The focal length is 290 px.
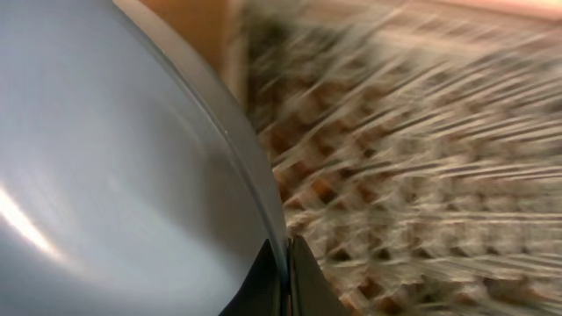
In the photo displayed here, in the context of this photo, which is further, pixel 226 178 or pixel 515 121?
pixel 515 121

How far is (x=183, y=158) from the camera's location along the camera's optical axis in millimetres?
113

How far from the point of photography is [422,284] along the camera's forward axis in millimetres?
334

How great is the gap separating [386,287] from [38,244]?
324mm

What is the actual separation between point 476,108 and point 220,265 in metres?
0.403

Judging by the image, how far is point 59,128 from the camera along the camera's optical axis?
11.6 centimetres

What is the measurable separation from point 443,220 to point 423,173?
0.063 m

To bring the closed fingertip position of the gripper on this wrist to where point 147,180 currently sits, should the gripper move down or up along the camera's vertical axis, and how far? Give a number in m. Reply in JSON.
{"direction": "up", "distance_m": 0.025}

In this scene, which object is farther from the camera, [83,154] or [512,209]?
[512,209]

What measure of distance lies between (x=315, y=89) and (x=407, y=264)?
235 millimetres

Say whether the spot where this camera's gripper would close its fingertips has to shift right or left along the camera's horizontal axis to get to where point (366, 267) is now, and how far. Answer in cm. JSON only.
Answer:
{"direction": "right", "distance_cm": 10.1}

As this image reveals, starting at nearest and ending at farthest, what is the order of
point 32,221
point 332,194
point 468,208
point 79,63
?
point 79,63 < point 32,221 < point 332,194 < point 468,208

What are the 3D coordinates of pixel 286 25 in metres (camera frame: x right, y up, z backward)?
(0.010, 0.160, -0.344)

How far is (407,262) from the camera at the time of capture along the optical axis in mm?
335

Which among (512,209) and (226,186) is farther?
(512,209)

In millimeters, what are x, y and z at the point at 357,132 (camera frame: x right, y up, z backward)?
(98, 30, -351)

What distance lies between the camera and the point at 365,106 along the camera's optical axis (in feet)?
1.167

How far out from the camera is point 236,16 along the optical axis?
33.8 cm

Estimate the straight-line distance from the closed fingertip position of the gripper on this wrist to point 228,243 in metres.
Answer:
0.035

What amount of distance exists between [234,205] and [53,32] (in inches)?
3.53

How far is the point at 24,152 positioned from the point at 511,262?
1.611 ft

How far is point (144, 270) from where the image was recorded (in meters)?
0.135

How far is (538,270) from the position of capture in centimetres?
36.6

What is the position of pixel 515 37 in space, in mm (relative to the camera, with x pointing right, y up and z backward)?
(319, 161, -381)

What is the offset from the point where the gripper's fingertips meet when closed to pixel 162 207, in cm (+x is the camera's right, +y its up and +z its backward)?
(-5.0, 1.3, -2.8)

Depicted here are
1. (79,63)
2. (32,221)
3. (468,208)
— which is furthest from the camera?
(468,208)

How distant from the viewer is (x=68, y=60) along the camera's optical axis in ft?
0.338
